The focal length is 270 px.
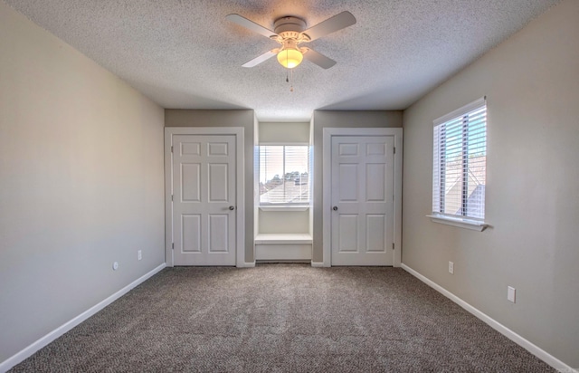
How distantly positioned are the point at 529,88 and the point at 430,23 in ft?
2.80

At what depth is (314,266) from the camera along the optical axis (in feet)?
13.2

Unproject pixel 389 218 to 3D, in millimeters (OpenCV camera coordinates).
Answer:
(1486, 478, 4047)

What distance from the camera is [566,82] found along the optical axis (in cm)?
169

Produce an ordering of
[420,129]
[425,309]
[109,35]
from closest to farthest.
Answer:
[109,35] → [425,309] → [420,129]

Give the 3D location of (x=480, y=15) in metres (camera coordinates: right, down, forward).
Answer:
(1.28, -1.14, 1.82)

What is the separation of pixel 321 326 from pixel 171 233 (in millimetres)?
2710

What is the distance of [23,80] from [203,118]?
2259 mm

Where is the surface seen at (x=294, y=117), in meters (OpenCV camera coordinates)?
(0.08, -1.12, 4.40)

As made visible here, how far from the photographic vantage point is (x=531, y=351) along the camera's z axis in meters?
1.90

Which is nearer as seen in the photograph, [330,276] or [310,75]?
[310,75]

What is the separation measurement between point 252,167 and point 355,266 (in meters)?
2.13

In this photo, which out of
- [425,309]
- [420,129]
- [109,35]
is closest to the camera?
[109,35]

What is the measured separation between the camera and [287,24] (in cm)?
184

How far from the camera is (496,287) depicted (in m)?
2.24

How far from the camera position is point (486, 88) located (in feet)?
7.73

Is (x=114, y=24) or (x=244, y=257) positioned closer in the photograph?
(x=114, y=24)

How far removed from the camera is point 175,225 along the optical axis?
13.3ft

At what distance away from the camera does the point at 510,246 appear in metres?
2.09

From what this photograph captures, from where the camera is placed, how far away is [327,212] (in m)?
4.03

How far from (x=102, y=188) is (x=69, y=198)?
41cm

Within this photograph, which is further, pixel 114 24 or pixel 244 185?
pixel 244 185

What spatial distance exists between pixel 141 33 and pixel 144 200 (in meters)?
2.04
